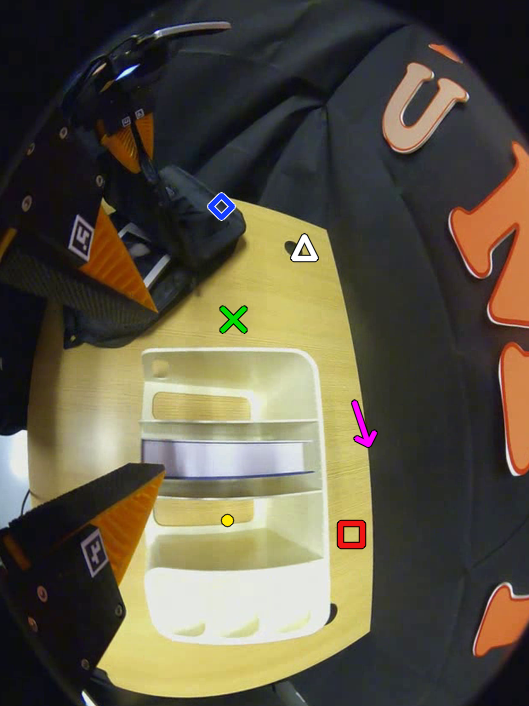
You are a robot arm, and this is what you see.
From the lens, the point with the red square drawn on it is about 17.9 in away.
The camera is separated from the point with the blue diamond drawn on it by 19.7 in.
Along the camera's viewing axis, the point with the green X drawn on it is 20.5 in out.
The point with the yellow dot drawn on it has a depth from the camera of 14.7 in.
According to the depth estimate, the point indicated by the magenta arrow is 21.2 in from the camera.
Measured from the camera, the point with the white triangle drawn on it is 27.2 in away.
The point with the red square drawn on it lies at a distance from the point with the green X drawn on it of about 20.8 in.
